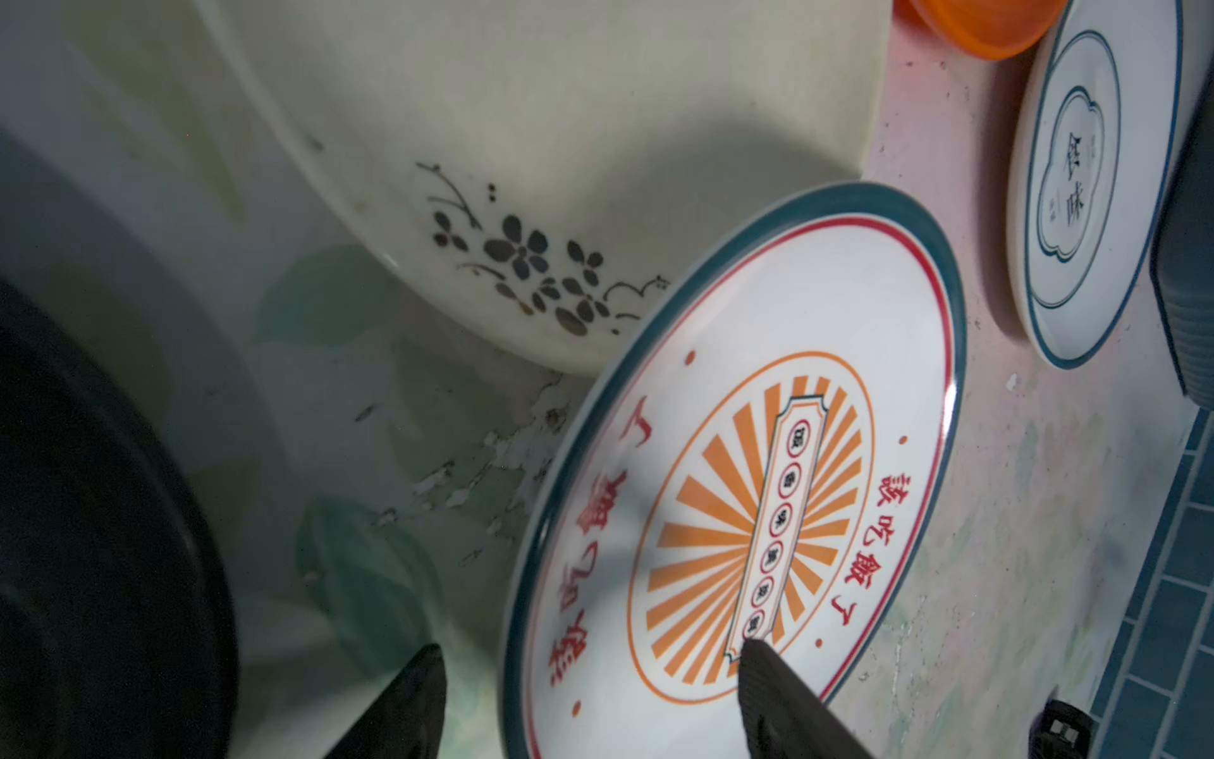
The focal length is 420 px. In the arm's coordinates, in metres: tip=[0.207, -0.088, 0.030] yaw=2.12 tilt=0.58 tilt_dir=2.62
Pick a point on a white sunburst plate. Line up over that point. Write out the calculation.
White sunburst plate: at (757, 460)
Where the gripper would land: (587, 661)
Offset right in the image: about 0.058 m
Offset up in the image: about 0.032 m
Image right, in the arm's axes = (cos(yaw), sin(yaw)) = (cos(2.12), sin(2.12)) = (-0.522, 0.853)
Image up, in the arm's axes = (-sin(yaw), cos(yaw)) = (-0.853, -0.522)
Move = offset right * image right + offset up * image up = 0.058 * (-0.522, 0.853) + 0.032 * (-0.853, -0.522) = (-0.058, 0.033) m
New position = tip + move = (0.207, -0.088) + (-0.058, 0.033) = (0.149, -0.055) m
Distance to move = sqrt((-0.058)^2 + 0.033^2) = 0.067 m
Lined up before moving (within 0.02 m)? 0.067 >= 0.02, so no
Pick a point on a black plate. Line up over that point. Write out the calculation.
Black plate: at (99, 526)
Where the gripper would land: (587, 661)
Offset right in the image: about -0.072 m
Offset up in the image: about 0.043 m
Image right, in the arm's axes = (cos(yaw), sin(yaw)) = (cos(2.12), sin(2.12)) = (-0.522, 0.853)
Image up, in the arm's axes = (-sin(yaw), cos(yaw)) = (-0.853, -0.522)
Move = offset right * image right + offset up * image up = -0.072 * (-0.522, 0.853) + 0.043 * (-0.853, -0.522) = (0.001, -0.084) m
New position = tip + move = (0.207, -0.088) + (0.001, -0.084) = (0.208, -0.172) m
Distance to move = sqrt(0.001^2 + (-0.084)^2) = 0.084 m
Lined up before moving (within 0.02 m)? 0.084 >= 0.02, so no
